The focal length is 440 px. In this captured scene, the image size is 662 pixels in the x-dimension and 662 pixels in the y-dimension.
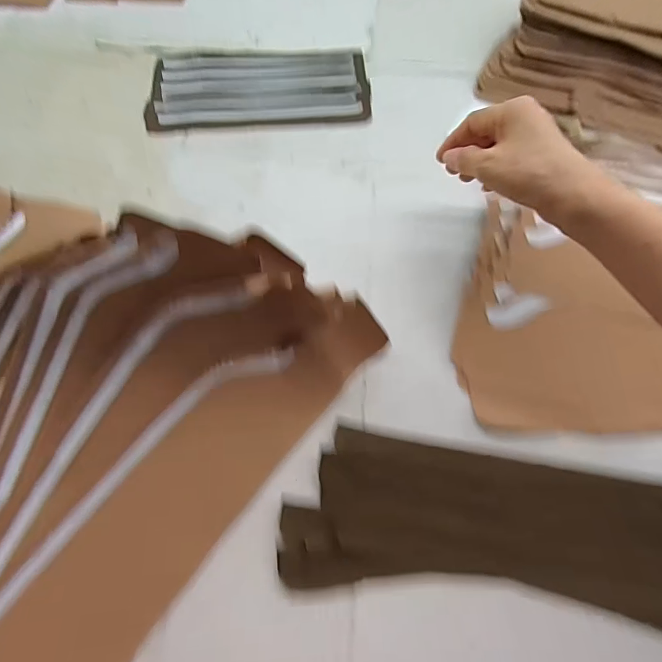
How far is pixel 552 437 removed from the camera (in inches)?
13.10

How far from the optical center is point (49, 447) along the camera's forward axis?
27.3cm

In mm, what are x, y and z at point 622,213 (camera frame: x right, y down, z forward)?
(166, -67, 249)

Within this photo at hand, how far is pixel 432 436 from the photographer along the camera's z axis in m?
0.345

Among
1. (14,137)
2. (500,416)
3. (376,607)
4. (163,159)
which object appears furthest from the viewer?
(14,137)

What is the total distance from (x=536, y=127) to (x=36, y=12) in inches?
28.84

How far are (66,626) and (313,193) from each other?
42.4 cm

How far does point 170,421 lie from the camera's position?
0.974 feet

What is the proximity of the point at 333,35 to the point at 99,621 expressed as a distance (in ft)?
2.244

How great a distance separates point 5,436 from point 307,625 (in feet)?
0.737

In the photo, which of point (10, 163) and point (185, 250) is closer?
point (185, 250)

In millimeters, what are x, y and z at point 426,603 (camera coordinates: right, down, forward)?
(65, 184, 294)

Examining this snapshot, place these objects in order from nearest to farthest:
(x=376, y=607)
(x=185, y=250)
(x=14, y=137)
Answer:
(x=185, y=250) < (x=376, y=607) < (x=14, y=137)

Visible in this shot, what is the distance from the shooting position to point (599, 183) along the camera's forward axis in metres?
0.255

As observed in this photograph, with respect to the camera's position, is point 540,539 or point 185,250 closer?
point 185,250

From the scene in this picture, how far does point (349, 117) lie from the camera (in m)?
0.508

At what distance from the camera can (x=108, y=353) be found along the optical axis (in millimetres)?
272

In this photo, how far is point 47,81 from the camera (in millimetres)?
566

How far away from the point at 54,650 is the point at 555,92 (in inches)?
27.08

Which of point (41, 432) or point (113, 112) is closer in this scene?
point (41, 432)

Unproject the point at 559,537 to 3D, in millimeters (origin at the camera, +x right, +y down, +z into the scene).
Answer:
(165, 149, 313)

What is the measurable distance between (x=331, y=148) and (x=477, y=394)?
309mm

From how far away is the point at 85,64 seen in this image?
569mm
